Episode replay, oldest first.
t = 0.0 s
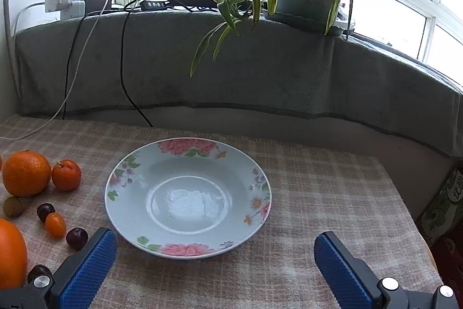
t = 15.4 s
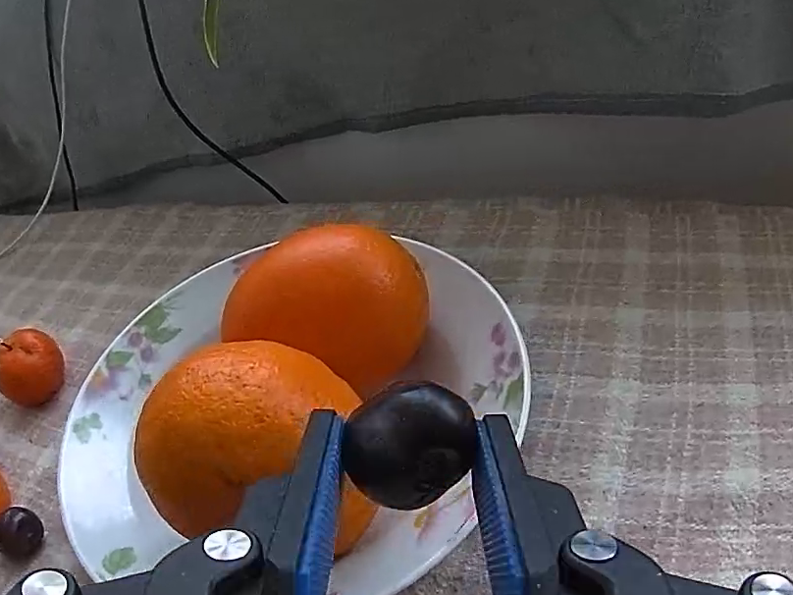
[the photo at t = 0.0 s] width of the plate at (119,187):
175 mm
